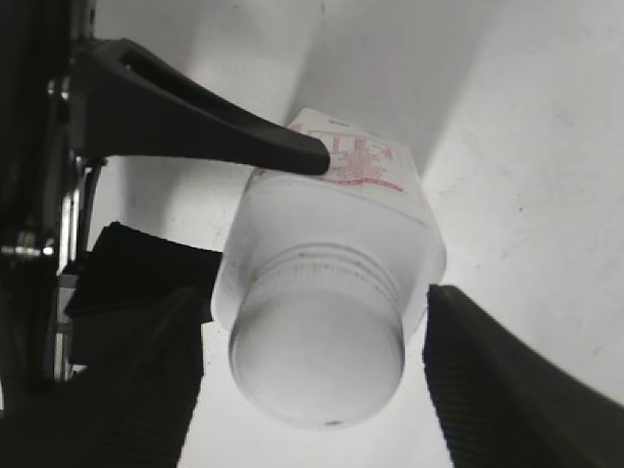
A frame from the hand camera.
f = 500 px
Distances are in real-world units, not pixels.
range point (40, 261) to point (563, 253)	8.1 inches.
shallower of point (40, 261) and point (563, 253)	Point (40, 261).
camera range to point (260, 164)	5.7 inches.
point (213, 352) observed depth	10.6 inches.
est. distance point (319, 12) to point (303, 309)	5.5 inches.
